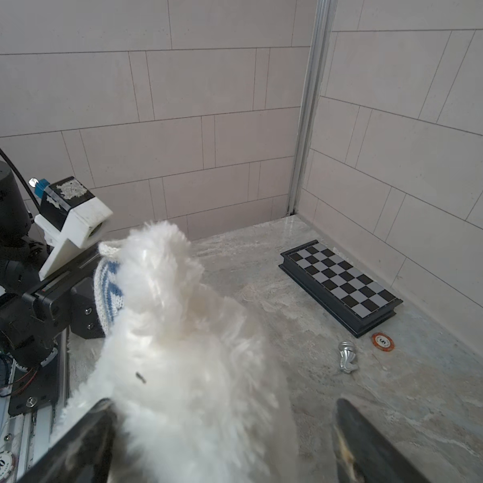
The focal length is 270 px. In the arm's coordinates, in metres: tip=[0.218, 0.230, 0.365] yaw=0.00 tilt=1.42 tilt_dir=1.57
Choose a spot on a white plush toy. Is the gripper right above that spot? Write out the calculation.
White plush toy: pixel (188, 374)
Where the gripper would land: (213, 415)
Offset right in the image ≈ -0.009 m
Offset up in the image ≈ 0.007 m
Image right, in the arm's axes = (cos(yaw), sin(yaw)) = (cos(0.00), sin(0.00)) = (1.000, 0.000)
Image up, in the arm's axes = (-sin(yaw), cos(yaw)) = (0.000, 1.000)
Move = offset right × image right + offset up × image up = -0.009 × (1.000, 0.000) + 0.007 × (0.000, 1.000) = (-0.009, 0.007) m
Goal = tip + move = (0.218, 0.230) + (-0.009, 0.007) = (0.209, 0.237) m
Length of the move = √((-0.009)² + 0.007²) = 0.011 m
Lined up (within 0.02 m)? 0.011 < 0.02, so yes
